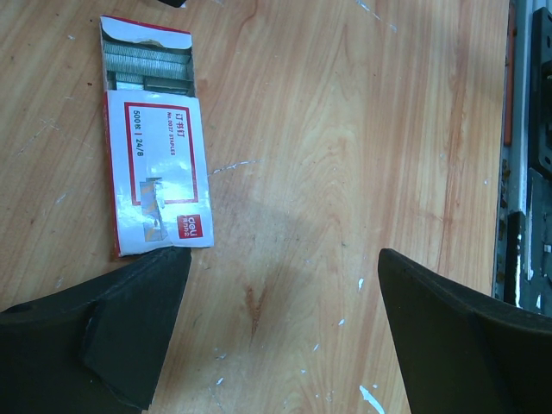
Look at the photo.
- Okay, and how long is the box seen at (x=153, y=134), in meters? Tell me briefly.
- Roughly 0.099 meters.
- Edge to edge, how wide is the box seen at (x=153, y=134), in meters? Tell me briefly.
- 0.039 meters or so.
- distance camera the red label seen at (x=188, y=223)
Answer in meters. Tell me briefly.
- 0.143 meters.
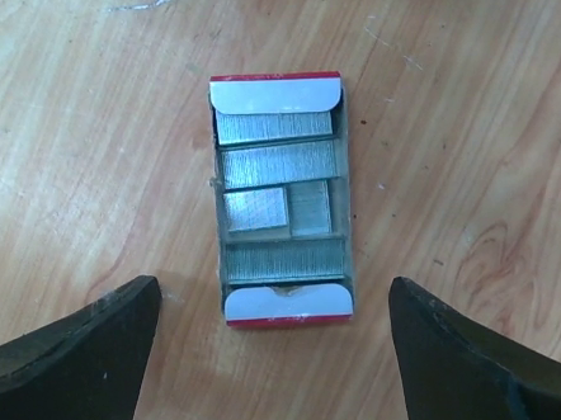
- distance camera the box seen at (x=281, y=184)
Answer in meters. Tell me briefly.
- 0.149 meters.
